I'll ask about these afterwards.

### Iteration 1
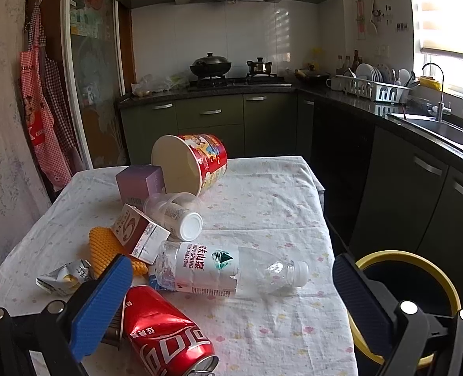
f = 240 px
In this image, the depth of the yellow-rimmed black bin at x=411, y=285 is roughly 1.1 feet.
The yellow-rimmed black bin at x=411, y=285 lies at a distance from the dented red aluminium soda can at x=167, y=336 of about 1.4 feet.

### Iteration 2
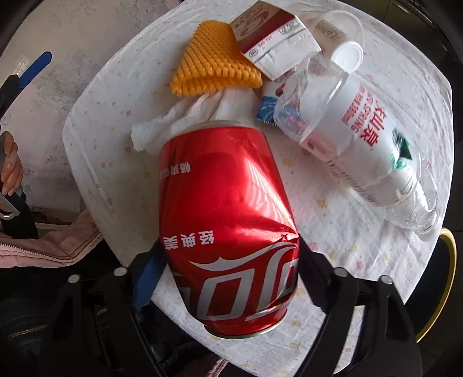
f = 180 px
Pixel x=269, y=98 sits 0.4 feet from the camera.

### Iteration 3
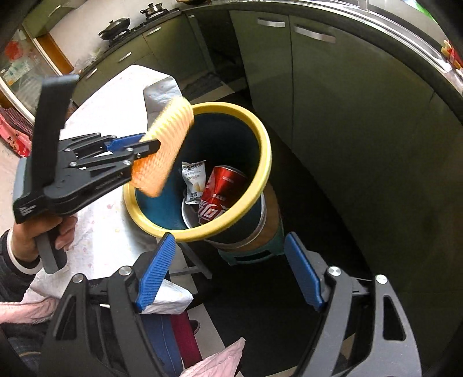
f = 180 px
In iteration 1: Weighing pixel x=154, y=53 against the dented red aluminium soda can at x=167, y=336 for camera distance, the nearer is the dented red aluminium soda can at x=167, y=336.
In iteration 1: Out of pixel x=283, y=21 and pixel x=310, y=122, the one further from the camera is pixel x=283, y=21.
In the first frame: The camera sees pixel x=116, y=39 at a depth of 4.6 feet.
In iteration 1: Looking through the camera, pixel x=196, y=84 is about 5.7 feet away.
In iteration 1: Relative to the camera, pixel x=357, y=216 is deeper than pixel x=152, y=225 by 2.5 feet.
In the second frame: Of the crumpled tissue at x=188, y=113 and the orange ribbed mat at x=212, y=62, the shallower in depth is the orange ribbed mat.
